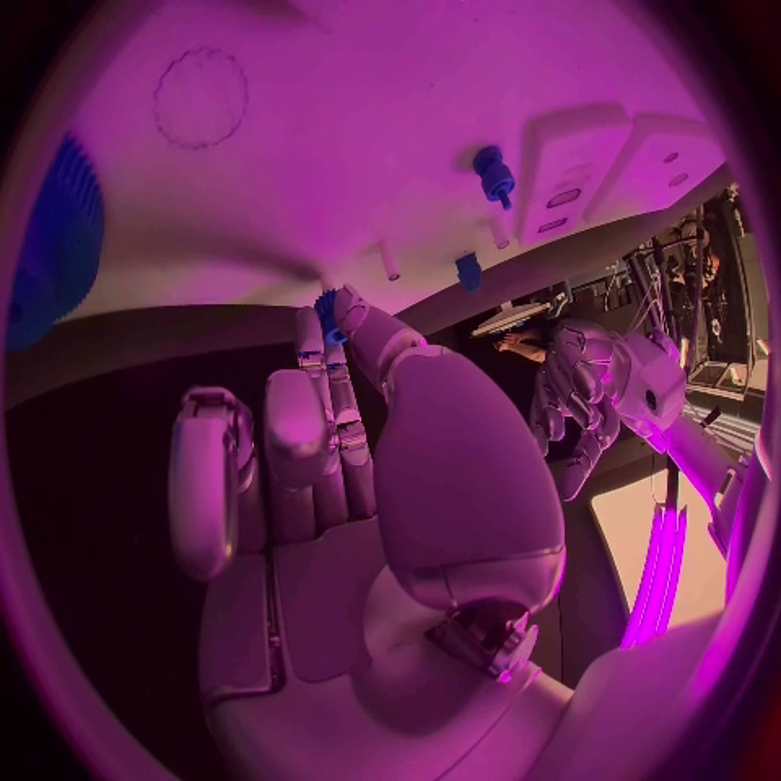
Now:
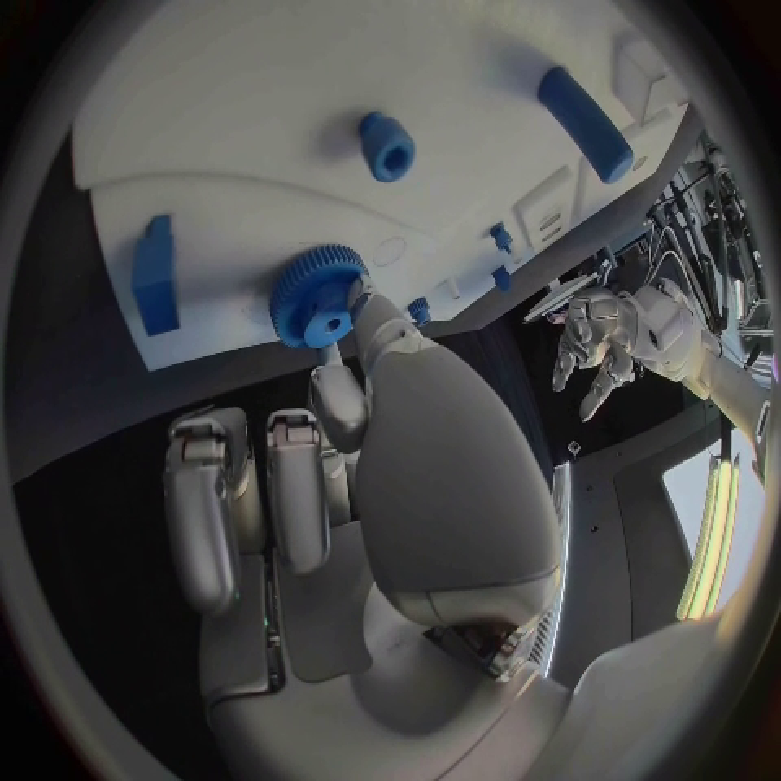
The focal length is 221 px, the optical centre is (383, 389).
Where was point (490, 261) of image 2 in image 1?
[458, 237]
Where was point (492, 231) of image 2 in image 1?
[479, 160]
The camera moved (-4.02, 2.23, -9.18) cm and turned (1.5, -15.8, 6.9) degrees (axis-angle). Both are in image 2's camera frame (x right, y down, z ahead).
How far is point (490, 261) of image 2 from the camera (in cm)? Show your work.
Match in image 1: (458, 237)
Lens distortion: too large to triangulate
Estimated depth ≈ 20.9 cm
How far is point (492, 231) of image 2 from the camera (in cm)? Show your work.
Match in image 1: (479, 160)
Lens distortion: too large to triangulate
Estimated depth ≈ 15.0 cm
